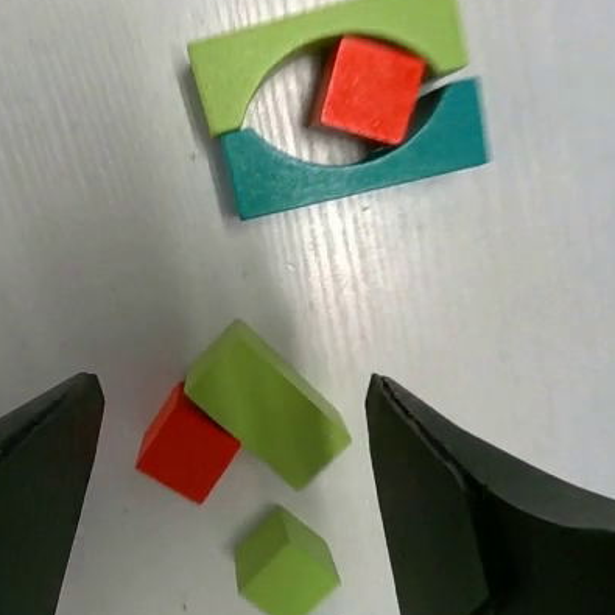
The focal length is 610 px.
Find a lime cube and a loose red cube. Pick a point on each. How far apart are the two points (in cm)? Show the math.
Lime cube: pixel (285, 567), depth ≈ 19.9 cm
Loose red cube: pixel (182, 447), depth ≈ 18.7 cm
Difference across the image ≈ 5.3 cm
Depth difference = 19.9 − 18.7 = 1.2 cm
Distance = √(difference across the image² + depth difference²) = √(5.3² + 1.2²) = 5.4 cm
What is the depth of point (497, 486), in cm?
8.1
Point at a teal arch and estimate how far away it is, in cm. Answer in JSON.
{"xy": [361, 165], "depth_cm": 17.4}
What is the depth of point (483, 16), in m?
0.19
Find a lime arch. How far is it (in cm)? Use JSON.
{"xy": [274, 52], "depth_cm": 16.6}
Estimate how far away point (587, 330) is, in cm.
21.5
